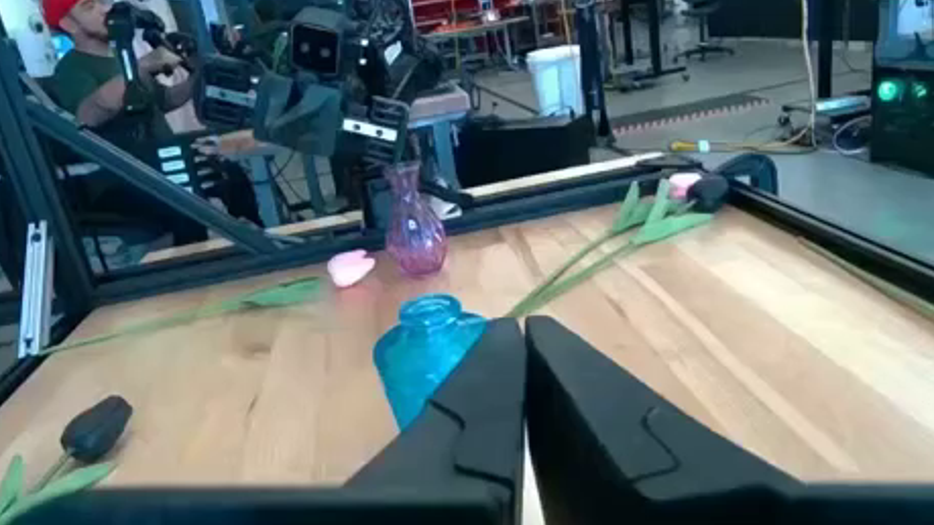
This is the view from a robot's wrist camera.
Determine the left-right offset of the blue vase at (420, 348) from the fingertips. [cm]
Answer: Approximately 2.5 cm to the left.
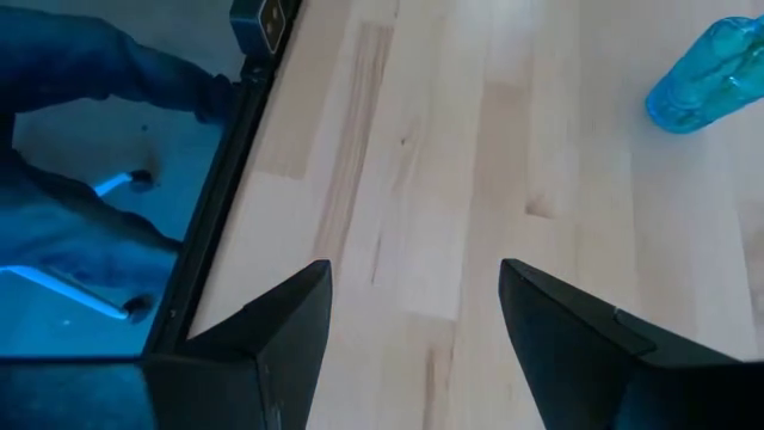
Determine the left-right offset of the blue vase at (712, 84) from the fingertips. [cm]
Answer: Approximately 25.4 cm to the right.
